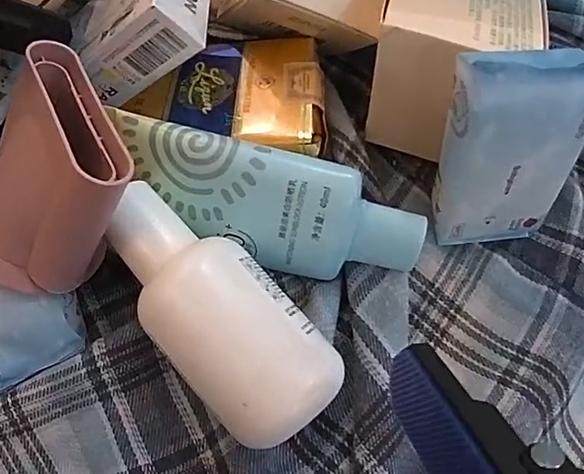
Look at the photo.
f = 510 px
depth of the spot at pixel (105,9)
[inches] No need to be exact. Answer in JSON.
=> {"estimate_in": 6}
Calculate the distance from the spot at pixel (62,33) to the spot at pixel (459,471). [inches] No need to be exact. Answer in JSON.
=> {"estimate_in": 7}
Under 4 inches from the camera, the spot at pixel (367,51)? Answer in JSON.
=> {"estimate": false}
closest to cam between the spot at pixel (459,471) and the spot at pixel (408,46)? Answer in JSON.
=> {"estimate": "spot at pixel (459,471)"}
Camera distance of the spot at pixel (62,33)? [inches] No need to be exact. Answer in JSON.
=> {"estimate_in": 6}
Estimate the distance from the camera to the spot at pixel (150,443). [inches] No need to be exact. Answer in JSON.
=> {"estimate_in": 6}
